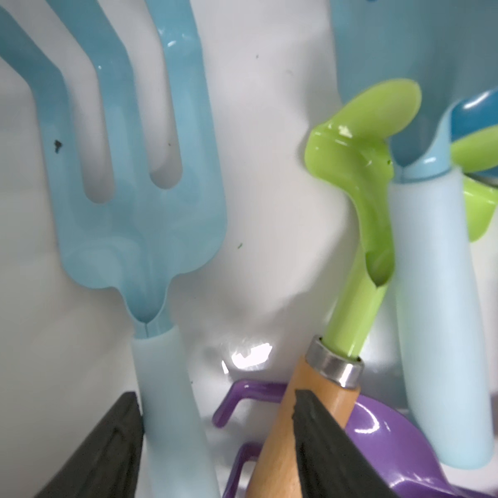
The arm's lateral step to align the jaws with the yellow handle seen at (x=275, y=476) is 2.1 centimeters right.
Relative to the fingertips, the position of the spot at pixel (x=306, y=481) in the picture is lower.
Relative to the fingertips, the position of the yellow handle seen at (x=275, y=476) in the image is lower.
